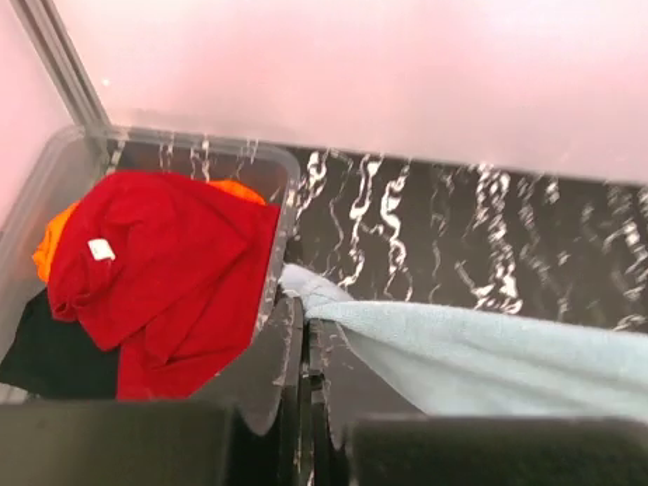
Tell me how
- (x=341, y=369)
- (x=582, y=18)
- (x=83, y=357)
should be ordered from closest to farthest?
1. (x=341, y=369)
2. (x=582, y=18)
3. (x=83, y=357)

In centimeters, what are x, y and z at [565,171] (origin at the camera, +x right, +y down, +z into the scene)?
(32.7, -9.7, 74.3)

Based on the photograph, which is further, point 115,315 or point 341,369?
point 115,315

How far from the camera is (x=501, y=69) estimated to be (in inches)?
23.72

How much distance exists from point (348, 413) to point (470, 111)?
64.1 cm

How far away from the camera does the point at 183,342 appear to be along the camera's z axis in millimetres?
564

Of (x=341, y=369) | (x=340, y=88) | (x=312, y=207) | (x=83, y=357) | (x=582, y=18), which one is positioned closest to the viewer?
(x=341, y=369)

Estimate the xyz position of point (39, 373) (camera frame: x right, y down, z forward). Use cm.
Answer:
(-30.2, 13.9, 57.1)

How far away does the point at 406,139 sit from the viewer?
0.724m

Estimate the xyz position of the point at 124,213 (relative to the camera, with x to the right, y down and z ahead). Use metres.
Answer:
(-0.219, -0.032, 0.596)

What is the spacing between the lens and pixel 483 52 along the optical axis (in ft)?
1.923

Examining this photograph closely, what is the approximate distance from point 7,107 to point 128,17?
16.2 centimetres

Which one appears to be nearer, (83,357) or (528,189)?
(83,357)

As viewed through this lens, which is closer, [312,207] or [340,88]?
[340,88]

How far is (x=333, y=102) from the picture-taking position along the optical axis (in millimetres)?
682

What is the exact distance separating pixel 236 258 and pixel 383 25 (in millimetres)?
293

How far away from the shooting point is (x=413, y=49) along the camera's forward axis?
59.3cm

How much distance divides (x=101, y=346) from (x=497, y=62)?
1.724 ft

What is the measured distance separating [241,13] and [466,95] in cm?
27.2

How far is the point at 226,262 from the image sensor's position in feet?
1.960

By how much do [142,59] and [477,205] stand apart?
0.457m

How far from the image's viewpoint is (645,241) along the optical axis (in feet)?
2.271

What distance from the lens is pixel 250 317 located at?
58.1cm
